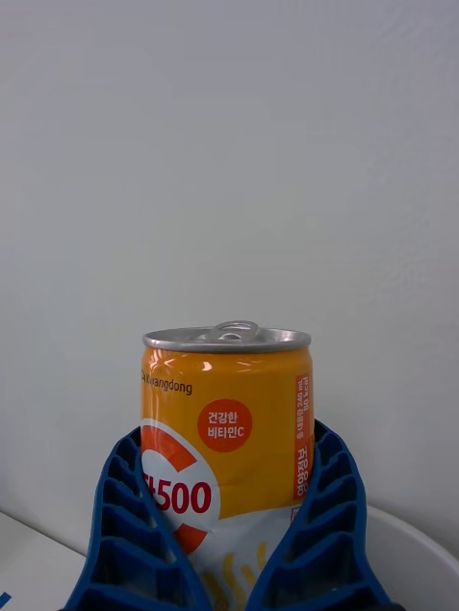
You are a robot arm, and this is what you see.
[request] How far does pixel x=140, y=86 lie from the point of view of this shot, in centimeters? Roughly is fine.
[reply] approximately 26 centimeters
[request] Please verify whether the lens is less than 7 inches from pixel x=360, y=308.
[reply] no
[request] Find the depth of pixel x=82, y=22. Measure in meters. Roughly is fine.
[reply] approximately 0.26 meters
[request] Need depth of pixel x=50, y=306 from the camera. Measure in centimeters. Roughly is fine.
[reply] approximately 37 centimeters
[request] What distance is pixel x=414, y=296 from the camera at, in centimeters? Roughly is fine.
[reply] approximately 21 centimeters
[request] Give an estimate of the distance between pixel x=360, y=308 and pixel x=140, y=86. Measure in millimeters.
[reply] approximately 209 millimeters
